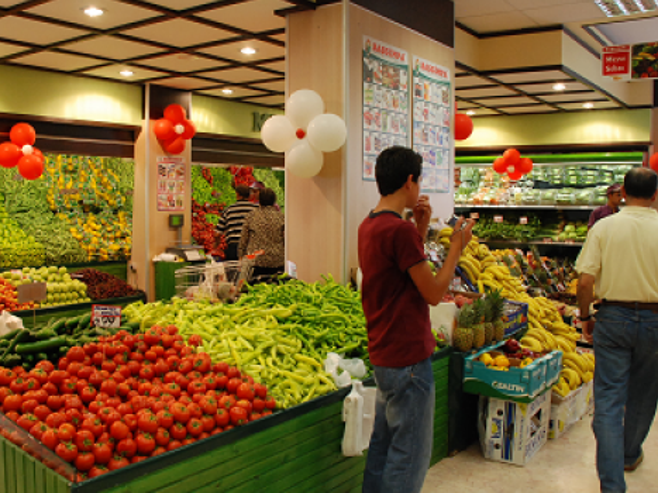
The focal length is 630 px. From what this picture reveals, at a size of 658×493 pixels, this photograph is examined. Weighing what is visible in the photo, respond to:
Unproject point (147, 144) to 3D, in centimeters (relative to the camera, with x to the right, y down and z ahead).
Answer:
(-261, -147, 892)

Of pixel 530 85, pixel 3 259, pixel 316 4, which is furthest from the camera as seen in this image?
pixel 530 85

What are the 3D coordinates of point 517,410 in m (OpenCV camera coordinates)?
(1.26, 1.10, 4.30)

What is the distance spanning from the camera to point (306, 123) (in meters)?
4.88

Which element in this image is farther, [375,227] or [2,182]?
[2,182]

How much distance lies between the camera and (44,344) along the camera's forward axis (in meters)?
3.11

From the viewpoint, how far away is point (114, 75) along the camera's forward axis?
26.7ft

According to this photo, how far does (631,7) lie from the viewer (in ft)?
22.8

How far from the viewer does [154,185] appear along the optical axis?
9.01 m

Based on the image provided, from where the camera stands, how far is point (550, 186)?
11.8 m

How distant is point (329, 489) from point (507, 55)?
624 cm

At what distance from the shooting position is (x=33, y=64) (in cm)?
746

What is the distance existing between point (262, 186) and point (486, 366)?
7527 millimetres

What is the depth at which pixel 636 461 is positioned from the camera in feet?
14.1

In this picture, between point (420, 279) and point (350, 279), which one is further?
point (350, 279)

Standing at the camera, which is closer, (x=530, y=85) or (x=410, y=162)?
(x=410, y=162)

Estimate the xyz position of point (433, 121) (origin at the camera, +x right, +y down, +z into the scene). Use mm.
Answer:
(1033, -1242, 6353)

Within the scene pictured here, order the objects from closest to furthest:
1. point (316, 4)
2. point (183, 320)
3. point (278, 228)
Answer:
point (183, 320)
point (316, 4)
point (278, 228)

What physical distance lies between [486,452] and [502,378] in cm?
59

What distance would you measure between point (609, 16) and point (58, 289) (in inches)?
271

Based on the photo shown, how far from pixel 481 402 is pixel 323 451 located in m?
1.69

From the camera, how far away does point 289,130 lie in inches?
192

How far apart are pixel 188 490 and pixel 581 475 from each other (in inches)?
113
